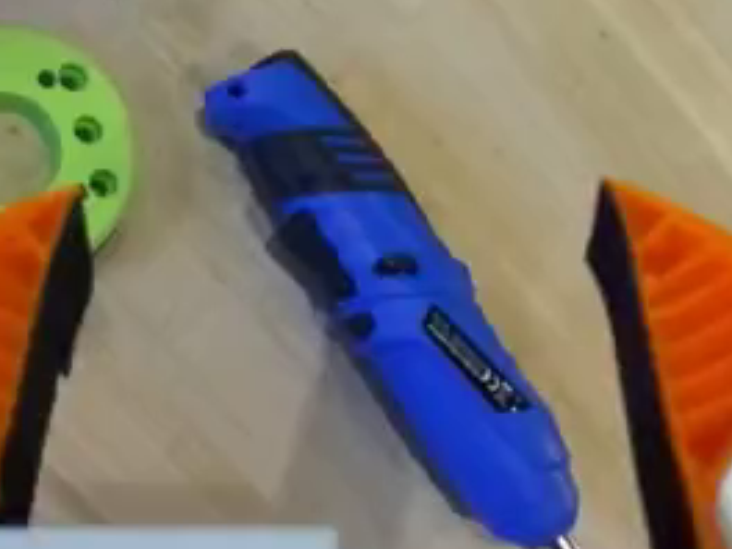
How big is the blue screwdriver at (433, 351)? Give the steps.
Physical span ≈ 20.3 cm
Opposite edges: (239, 72), (564, 539)
Apparent span = √((564 - 239)² + (539 - 72)²) = 569 px
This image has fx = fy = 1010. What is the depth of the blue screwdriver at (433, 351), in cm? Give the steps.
Depth = focal length · physical span / apparent span = 1010 · 20.3 / 569 = 36.0 cm
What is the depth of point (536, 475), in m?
0.357
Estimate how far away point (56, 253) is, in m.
0.162
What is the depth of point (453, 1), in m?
0.452
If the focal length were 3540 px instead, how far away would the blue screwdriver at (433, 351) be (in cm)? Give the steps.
Depth = focal length · physical span / apparent span = 3540 · 20.3 / 569 = 126.3 cm
